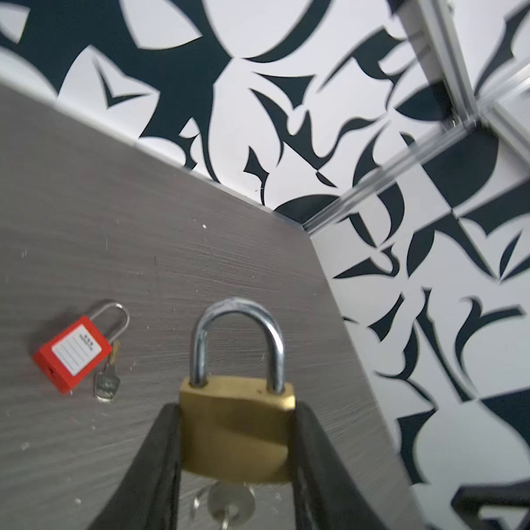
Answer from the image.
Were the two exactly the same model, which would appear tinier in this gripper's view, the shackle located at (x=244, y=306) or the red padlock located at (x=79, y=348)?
the red padlock
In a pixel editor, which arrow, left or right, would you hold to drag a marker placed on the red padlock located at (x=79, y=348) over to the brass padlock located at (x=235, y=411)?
right
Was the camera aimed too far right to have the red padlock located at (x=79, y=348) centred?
yes
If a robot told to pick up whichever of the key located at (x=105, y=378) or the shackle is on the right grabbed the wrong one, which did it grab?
the key
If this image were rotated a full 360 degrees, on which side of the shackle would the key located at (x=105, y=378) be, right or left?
left
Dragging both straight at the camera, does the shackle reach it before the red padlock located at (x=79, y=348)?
yes
